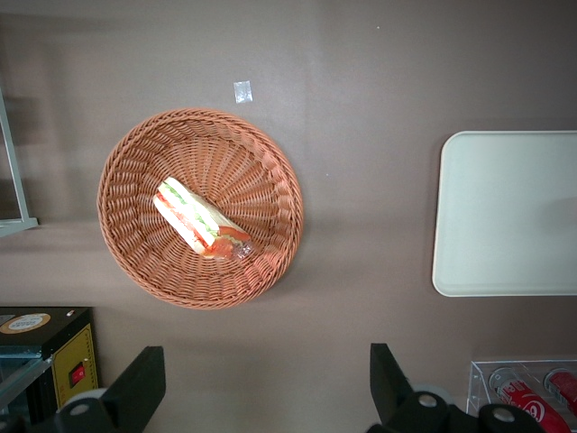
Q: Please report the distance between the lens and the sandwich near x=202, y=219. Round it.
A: The camera is 45 centimetres from the sandwich near x=202, y=219.
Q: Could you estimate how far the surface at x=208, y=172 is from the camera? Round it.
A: Close to 53 centimetres.
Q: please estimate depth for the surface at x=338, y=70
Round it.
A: Roughly 51 centimetres.
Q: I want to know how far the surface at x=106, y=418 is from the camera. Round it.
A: I'd say 10 centimetres.
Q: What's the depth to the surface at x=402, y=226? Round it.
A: I'd say 56 centimetres.
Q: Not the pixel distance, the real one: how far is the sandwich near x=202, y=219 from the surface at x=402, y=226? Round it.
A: That's roughly 31 centimetres.
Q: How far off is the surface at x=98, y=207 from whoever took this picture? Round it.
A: Somewhere near 50 centimetres.
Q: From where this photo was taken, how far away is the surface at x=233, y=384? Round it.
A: It's roughly 62 centimetres from the lens.
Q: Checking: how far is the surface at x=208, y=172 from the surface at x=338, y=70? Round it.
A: Somewhere around 24 centimetres.
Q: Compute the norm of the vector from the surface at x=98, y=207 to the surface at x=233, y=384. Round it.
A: It comes to 38 centimetres.
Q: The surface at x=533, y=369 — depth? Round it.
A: Somewhere near 59 centimetres.
